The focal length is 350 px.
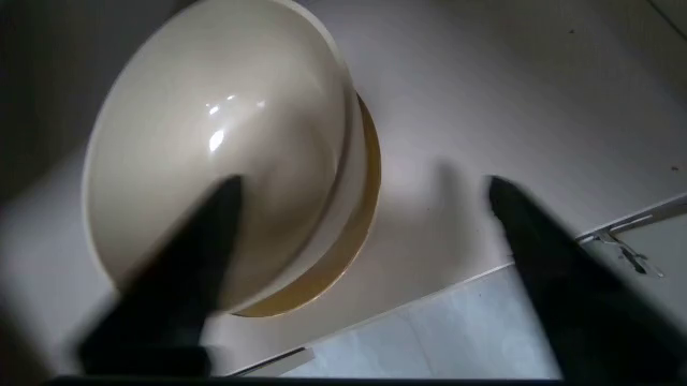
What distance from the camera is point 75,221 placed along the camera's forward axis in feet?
0.989

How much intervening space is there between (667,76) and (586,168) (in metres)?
0.046

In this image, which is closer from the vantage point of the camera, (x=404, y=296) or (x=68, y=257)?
(x=404, y=296)

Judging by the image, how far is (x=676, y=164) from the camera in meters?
0.135

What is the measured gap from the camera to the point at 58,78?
0.349 meters

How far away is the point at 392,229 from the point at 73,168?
30.5 cm

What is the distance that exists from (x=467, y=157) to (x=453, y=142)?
0.011 m

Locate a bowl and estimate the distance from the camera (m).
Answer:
(215,139), 0.185 m

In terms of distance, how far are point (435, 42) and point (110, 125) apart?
171 millimetres

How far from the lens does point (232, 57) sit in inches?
6.63

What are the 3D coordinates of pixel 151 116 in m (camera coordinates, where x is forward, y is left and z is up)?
(0.171, 0.093, 0.037)

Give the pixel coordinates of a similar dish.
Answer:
[354, 236]

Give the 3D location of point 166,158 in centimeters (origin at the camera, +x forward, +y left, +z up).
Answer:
(17.8, 8.9, 1.7)

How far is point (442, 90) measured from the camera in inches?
7.32

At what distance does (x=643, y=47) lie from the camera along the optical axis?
0.479ft

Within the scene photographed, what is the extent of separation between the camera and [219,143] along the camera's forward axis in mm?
185

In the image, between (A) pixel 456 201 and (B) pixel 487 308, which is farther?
(B) pixel 487 308

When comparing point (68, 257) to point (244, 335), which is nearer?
point (244, 335)

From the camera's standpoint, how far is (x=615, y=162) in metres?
0.145
